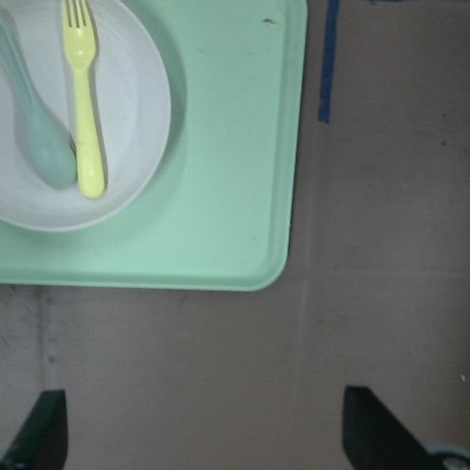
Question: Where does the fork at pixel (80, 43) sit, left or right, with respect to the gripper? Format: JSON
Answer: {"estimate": "left"}

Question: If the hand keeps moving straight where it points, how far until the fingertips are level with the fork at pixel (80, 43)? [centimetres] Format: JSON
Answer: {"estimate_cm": 22.4}

